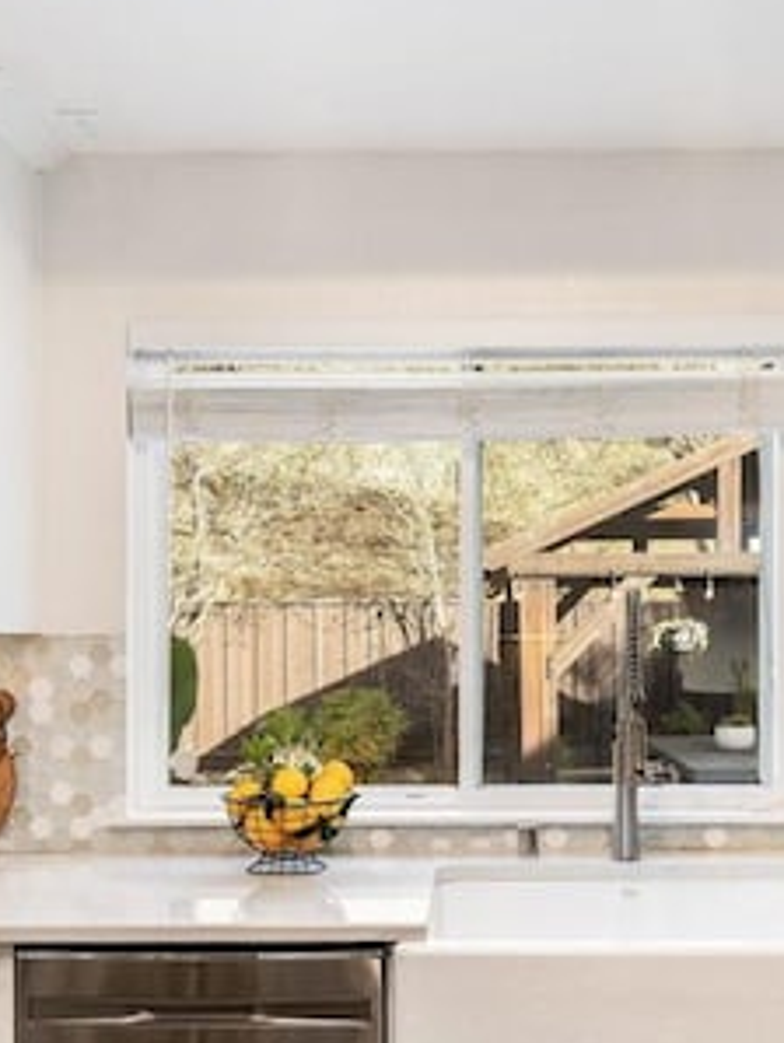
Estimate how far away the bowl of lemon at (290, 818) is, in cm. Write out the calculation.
Edges: (224, 795), (358, 795)
Physical size: about 25.0 cm
Size in pixels = 358 - 224 = 134 px
Focal length: about 1440 px
Distance from the camera = focal length * physical size / size in pixels = 1440 * 25.0 / 134 = 268.7 cm
